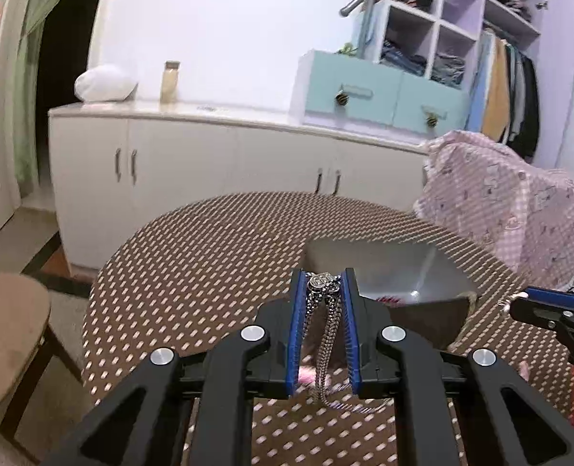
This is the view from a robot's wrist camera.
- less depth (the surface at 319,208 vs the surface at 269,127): surface at 319,208
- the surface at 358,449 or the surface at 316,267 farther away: surface at 316,267
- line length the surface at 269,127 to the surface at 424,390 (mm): 982
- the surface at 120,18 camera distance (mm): 1027
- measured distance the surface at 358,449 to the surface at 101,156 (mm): 1136
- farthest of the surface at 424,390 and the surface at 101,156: surface at 101,156
